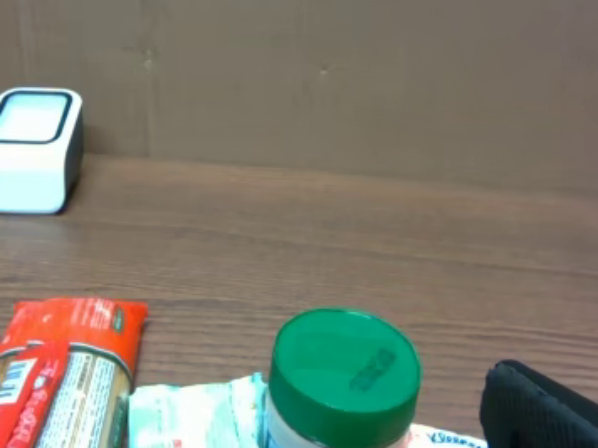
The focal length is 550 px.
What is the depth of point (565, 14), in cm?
51.9
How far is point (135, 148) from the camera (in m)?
0.649
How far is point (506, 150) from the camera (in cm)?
58.0
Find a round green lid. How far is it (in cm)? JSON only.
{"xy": [346, 371], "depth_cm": 23.2}
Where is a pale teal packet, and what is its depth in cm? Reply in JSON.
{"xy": [192, 423], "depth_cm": 27.7}
